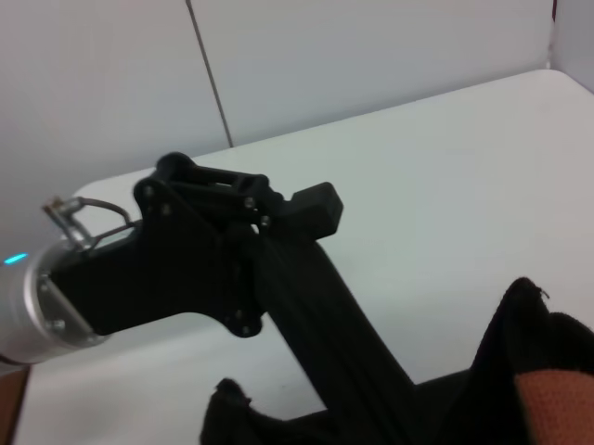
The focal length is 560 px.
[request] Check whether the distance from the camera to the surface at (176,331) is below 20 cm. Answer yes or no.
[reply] No
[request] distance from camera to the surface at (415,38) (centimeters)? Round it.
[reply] 65 cm
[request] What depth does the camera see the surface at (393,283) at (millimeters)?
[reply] 467 mm
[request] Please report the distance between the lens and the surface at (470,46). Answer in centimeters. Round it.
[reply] 67 cm
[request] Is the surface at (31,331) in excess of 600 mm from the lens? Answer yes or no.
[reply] No
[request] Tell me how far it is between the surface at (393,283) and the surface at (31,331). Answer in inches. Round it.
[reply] 11 in
